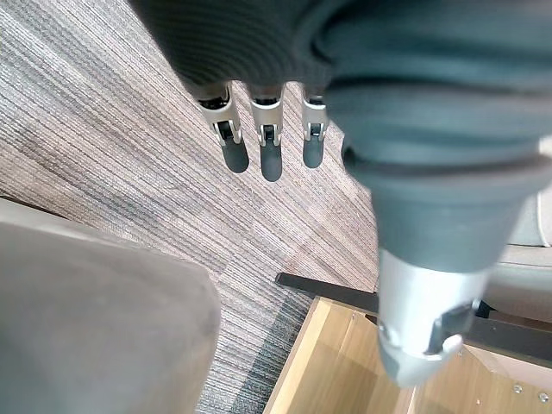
sensor-to-pixel <246, 371> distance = 43.2 cm.
depth at pixel <225, 74> = 6.9 cm.
depth at pixel <86, 216> = 31.9 cm.
sensor-to-pixel <235, 398> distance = 41.9 cm.
viewer distance to pixel <345, 304> = 33.9 cm.
pixel <169, 72> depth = 38.1 cm.
distance pixel <246, 371> to pixel <225, 74> = 47.3 cm.
